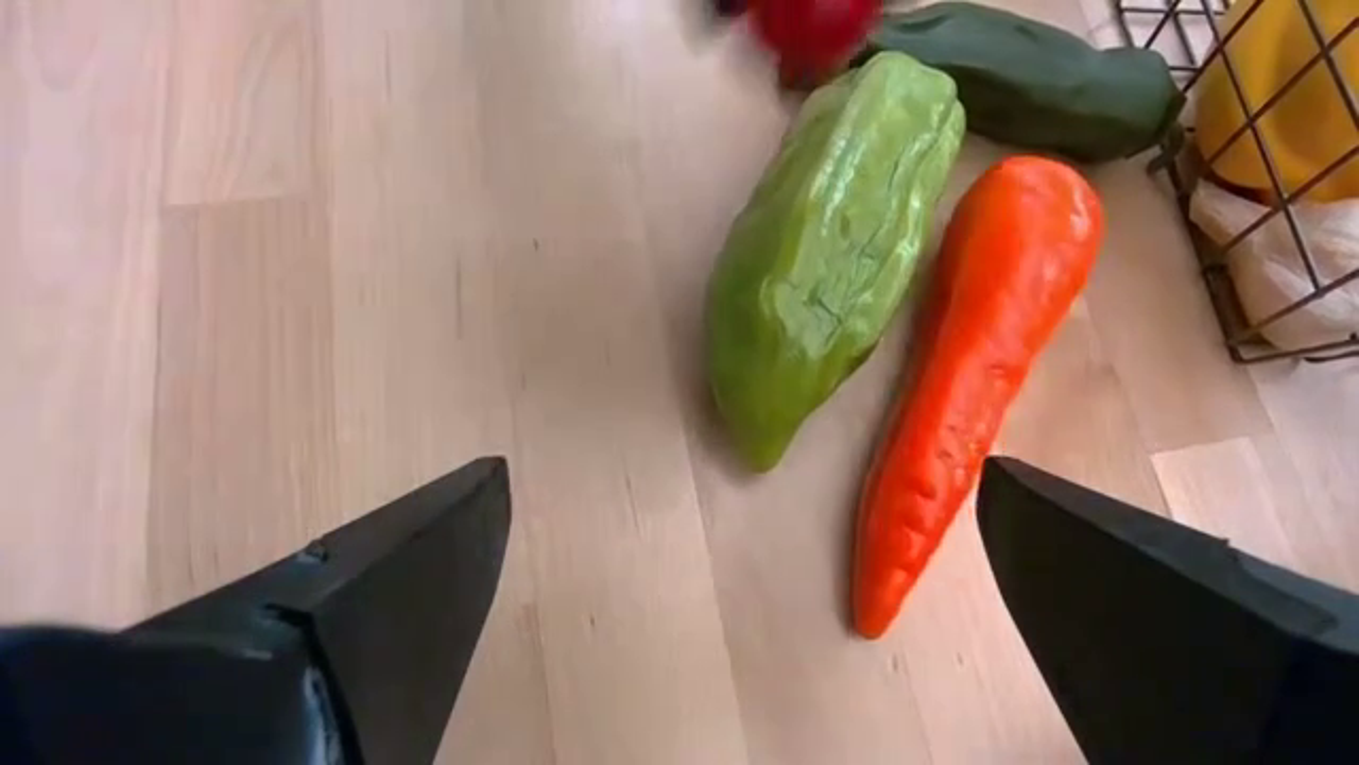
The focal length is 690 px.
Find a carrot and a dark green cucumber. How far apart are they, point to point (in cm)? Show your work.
Carrot: pixel (1026, 226), depth ~ 19.1 cm
Dark green cucumber: pixel (1058, 96), depth ~ 21.9 cm
Offset in the image plane ~ 5.4 cm
Depth offset = 21.9 - 19.1 = 2.8 cm
Total distance = sqrt(offset in the image plane**2 + depth offset**2) = sqrt(5.4**2 + 2.8**2) = 6.1 cm
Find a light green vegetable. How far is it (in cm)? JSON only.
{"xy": [818, 258], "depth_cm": 17.1}
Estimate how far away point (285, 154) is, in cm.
21.2
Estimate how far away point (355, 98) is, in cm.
22.2
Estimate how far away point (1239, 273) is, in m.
0.224
